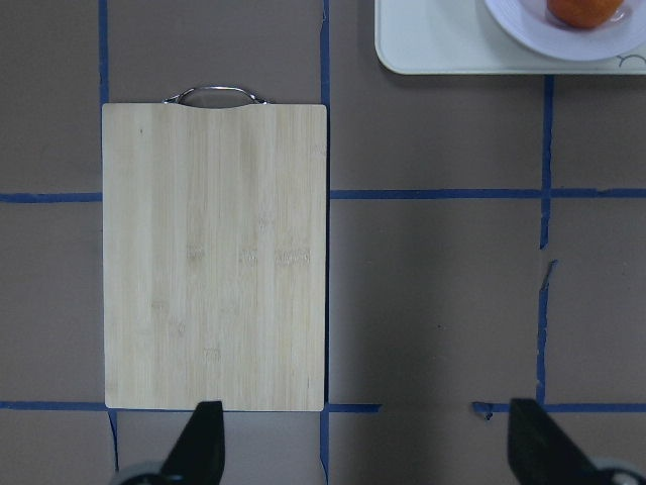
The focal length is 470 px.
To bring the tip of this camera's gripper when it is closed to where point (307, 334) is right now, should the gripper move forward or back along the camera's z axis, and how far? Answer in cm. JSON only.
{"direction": "forward", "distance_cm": 34.9}

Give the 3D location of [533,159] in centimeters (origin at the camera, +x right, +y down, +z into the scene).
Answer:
(22.4, -9.2, 50.4)

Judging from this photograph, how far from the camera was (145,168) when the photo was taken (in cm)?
50.0

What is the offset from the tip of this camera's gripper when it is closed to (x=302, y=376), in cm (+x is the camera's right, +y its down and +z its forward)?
(-3.8, 8.7, 35.1)

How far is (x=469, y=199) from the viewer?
50.7 centimetres

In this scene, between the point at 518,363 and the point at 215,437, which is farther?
the point at 518,363

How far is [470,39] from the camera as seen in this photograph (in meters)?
0.493

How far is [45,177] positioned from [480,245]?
48.1cm

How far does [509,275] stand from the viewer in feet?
1.677

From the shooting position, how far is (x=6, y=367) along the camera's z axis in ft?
1.722

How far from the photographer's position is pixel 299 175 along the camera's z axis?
50.0 centimetres

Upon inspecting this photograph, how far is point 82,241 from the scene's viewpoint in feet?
1.689

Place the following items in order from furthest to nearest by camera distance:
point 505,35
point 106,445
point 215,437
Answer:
1. point 106,445
2. point 505,35
3. point 215,437

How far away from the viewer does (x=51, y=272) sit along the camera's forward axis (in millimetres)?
517

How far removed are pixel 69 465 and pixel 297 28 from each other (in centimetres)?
54.8

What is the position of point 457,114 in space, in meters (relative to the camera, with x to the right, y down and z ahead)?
(0.142, -0.139, 0.502)

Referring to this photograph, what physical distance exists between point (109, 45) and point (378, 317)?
16.28 inches

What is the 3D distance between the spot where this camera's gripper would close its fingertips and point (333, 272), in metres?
0.354

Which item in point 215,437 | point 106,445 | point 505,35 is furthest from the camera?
point 106,445

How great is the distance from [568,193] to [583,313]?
0.436 ft

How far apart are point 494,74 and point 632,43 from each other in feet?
0.429

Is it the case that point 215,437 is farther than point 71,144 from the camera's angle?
No

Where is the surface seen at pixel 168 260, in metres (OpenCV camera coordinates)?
(-0.170, 0.017, 0.504)

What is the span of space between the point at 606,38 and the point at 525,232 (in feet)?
0.679

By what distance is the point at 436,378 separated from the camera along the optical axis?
20.43 inches

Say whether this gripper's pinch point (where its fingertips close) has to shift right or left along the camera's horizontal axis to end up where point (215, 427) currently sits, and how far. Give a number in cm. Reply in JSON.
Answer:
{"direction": "left", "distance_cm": 4.5}
